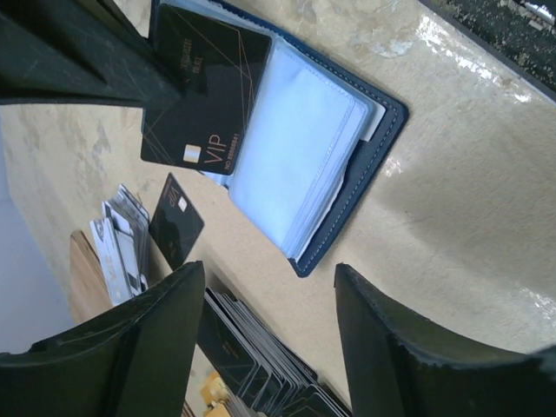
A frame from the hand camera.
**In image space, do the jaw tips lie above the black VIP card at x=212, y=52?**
no

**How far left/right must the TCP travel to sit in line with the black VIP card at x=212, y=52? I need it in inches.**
left: 1.1 inches

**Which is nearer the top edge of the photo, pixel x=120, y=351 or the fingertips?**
the fingertips

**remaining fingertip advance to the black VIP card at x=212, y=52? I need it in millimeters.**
approximately 95 millimeters

